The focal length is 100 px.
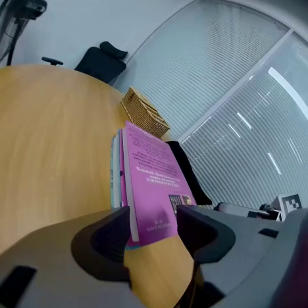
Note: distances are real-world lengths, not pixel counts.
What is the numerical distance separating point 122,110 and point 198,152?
516 mm

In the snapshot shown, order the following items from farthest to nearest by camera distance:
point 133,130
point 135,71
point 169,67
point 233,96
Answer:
point 135,71 > point 169,67 > point 233,96 > point 133,130

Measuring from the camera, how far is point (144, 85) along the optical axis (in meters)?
0.79

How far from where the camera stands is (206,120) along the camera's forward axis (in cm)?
58.5

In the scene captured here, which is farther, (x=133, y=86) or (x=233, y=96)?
(x=133, y=86)

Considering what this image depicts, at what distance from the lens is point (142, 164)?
0.529 ft

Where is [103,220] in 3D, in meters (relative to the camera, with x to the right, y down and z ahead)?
(-0.035, 0.045, 0.055)

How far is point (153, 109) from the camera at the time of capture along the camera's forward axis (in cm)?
45.8

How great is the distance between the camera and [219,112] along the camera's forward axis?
0.54m

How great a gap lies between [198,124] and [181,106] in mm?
173

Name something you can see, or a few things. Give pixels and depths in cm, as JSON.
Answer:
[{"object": "teal book", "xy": [114, 175], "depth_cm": 16.9}]

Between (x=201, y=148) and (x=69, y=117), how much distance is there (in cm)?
66.5

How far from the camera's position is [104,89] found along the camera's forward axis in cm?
46.9

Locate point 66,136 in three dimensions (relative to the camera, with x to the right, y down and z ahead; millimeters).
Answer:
(-173, -36, 157)

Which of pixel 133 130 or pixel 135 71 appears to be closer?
pixel 133 130

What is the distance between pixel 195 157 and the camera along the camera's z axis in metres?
0.64

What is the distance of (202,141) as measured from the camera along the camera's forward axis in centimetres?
60.8

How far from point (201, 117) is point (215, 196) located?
52.7 cm
